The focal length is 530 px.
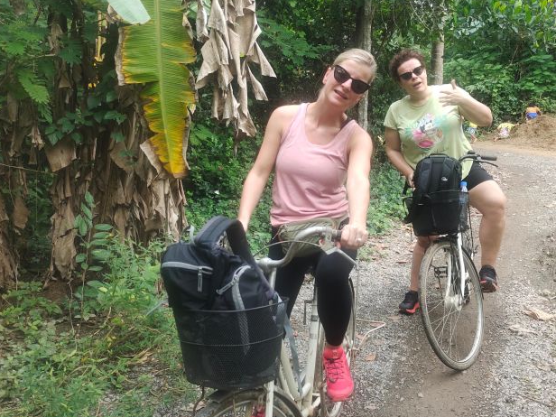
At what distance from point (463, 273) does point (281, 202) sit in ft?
5.39

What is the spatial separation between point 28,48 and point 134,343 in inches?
80.0

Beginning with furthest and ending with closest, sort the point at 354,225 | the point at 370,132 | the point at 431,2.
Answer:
the point at 370,132, the point at 431,2, the point at 354,225

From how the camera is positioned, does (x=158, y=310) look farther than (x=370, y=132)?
No

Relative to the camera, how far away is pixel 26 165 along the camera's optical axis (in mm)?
4045

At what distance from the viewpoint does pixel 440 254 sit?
370cm

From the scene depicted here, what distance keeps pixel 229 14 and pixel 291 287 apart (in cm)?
192

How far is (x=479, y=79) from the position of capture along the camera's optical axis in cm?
1671

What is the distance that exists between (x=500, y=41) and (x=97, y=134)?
19.5 feet

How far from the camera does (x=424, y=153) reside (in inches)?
159

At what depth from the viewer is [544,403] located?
3.26 metres

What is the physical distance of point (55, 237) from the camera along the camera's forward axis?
399 centimetres

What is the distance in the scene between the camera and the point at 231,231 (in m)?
1.84

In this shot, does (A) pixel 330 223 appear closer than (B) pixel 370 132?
Yes

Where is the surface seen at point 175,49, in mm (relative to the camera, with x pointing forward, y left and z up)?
(3374, 639, 1000)

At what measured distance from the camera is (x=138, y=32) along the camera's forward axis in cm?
335

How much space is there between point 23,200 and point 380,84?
6463mm

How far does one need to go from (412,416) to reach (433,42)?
264 inches

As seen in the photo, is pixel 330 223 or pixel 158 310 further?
pixel 158 310

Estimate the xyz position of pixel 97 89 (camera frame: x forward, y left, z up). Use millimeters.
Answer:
(3786, 1251, 829)

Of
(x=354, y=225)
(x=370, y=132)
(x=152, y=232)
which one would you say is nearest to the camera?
(x=354, y=225)

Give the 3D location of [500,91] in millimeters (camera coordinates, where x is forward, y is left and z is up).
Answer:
(16312, -6967, 3662)

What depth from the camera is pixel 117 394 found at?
3139mm
